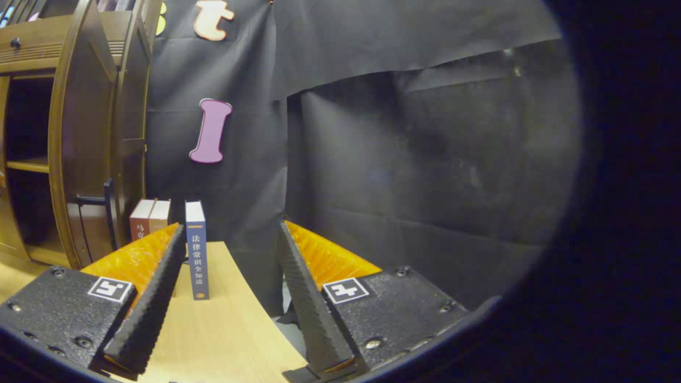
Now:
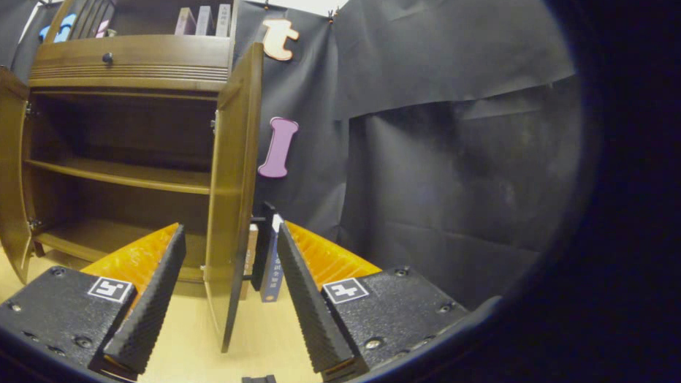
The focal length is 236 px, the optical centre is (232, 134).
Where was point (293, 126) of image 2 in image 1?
[226, 108]
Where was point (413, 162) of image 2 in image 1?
[354, 141]
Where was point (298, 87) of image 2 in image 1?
[232, 67]
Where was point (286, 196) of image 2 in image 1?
[223, 182]
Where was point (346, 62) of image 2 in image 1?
[283, 40]
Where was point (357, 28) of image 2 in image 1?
[295, 5]
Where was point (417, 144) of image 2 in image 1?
[357, 120]
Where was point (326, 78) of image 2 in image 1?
[263, 58]
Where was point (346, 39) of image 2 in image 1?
[285, 17]
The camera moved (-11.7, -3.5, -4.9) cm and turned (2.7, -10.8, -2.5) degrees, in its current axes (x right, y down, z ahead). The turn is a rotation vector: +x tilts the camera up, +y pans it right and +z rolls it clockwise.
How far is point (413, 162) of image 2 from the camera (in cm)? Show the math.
In image 1: (354, 141)
Lens distortion: too large to triangulate
Depth by eye ≈ 57.2 cm
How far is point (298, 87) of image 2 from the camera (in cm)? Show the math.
In image 1: (232, 67)
Lens distortion: too large to triangulate
Depth by eye ≈ 110.2 cm
